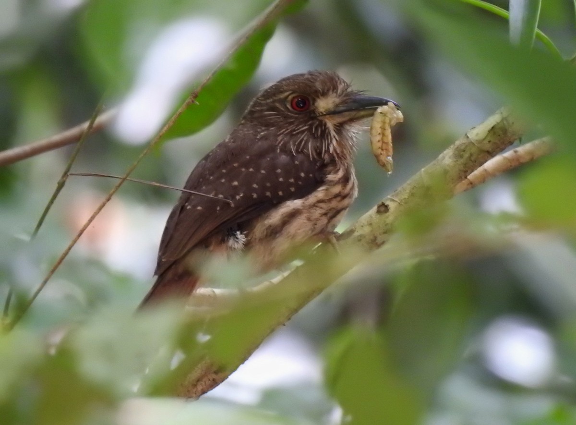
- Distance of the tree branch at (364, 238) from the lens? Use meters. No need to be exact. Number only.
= 0.50
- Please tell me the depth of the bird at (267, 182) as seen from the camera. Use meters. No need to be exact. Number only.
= 0.61
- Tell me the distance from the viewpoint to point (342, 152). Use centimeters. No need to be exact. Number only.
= 66
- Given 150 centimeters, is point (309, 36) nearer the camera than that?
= Yes
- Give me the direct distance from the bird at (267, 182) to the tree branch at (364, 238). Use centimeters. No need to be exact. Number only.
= 12
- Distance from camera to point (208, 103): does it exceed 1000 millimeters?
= No
